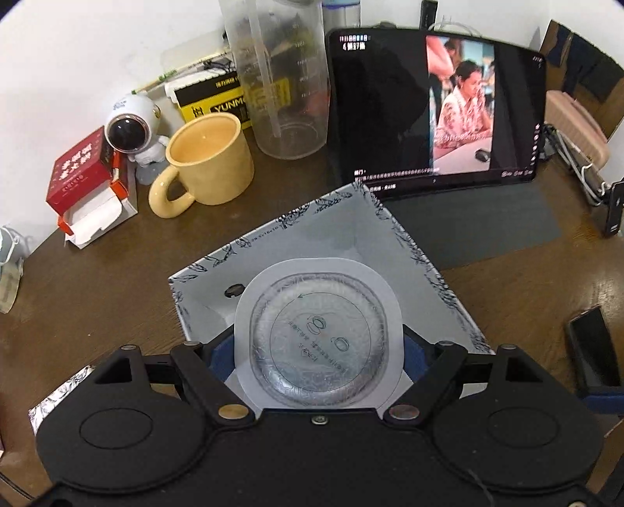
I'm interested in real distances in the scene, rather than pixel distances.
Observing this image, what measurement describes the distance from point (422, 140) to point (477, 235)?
121 millimetres

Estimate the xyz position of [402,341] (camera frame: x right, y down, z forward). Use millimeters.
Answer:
(37, 38, 122)

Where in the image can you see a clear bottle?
(282, 85)

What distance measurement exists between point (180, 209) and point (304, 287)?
255 mm

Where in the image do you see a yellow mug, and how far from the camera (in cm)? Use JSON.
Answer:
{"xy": [208, 164], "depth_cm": 27.6}

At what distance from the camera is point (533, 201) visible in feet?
1.03

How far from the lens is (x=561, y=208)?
0.31 metres

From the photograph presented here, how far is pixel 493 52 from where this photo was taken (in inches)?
8.50

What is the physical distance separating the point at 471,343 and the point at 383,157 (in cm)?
20.5

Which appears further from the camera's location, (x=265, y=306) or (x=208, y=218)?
(x=208, y=218)

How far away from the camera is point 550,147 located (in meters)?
0.33

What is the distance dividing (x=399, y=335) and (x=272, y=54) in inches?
10.94

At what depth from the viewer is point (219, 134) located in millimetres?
314

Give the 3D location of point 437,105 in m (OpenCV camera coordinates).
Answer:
(0.122, -0.158, 0.256)

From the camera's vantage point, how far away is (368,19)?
0.39 meters

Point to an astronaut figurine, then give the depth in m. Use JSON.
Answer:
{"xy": [132, 129], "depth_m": 0.290}

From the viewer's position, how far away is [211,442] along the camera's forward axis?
0.05 metres

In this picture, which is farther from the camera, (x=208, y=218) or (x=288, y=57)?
(x=208, y=218)

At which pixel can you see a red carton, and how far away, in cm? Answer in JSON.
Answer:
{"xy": [84, 175], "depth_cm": 26.3}

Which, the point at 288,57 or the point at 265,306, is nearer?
the point at 265,306

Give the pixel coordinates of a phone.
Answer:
[594,346]

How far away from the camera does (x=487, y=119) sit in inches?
10.53

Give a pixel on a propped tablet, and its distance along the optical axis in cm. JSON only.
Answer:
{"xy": [433, 109], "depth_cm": 25.8}
